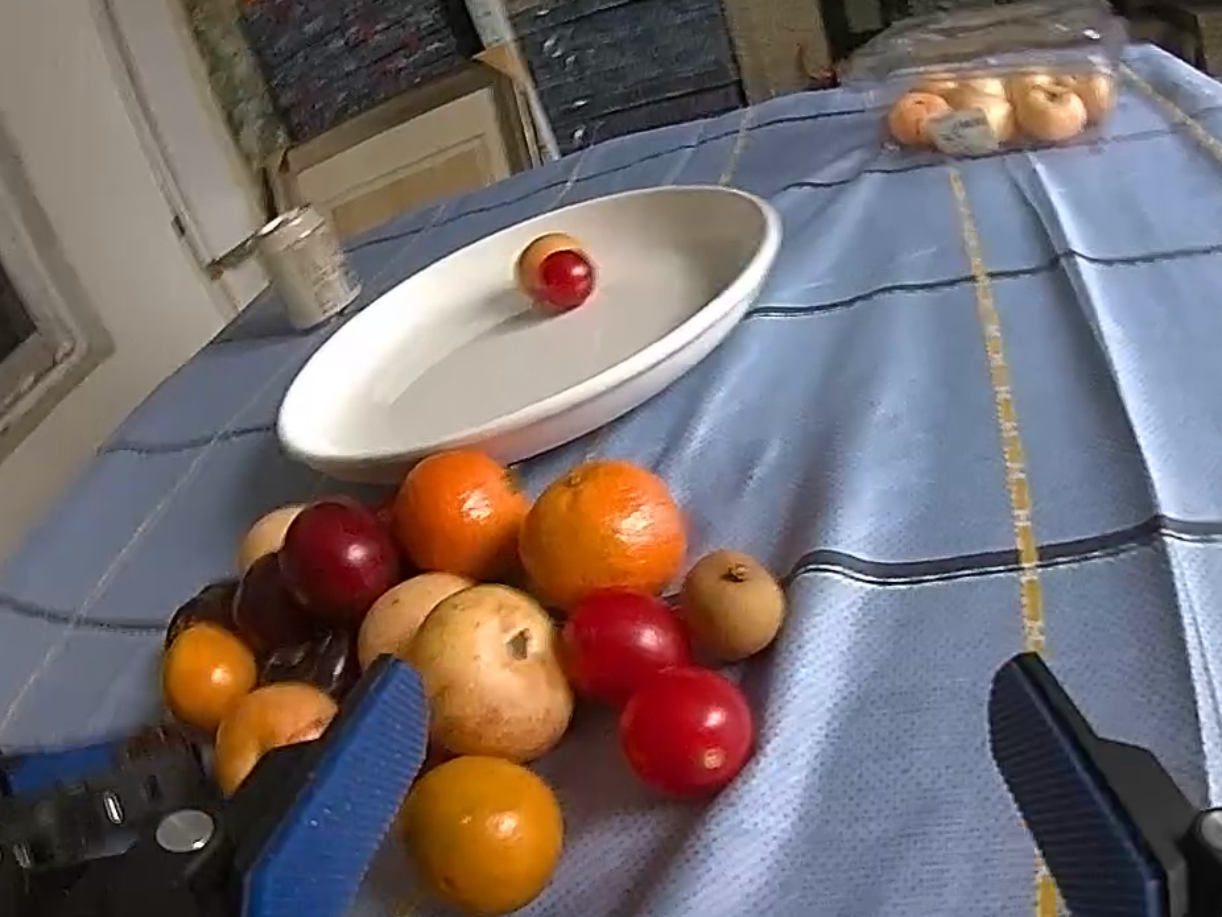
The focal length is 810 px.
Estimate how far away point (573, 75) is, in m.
1.398
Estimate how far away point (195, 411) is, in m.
0.520
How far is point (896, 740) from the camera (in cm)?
17.4
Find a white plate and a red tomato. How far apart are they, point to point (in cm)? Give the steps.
White plate: at (450, 360), depth ~ 41.7 cm
Red tomato: at (685, 723), depth ~ 16.9 cm
Offset in the image plane ~ 17.0 cm
Depth offset = 41.7 - 16.9 = 24.8 cm
Distance = sqrt(offset in the image plane**2 + depth offset**2) = sqrt(17.0**2 + 24.8**2) = 30.1 cm
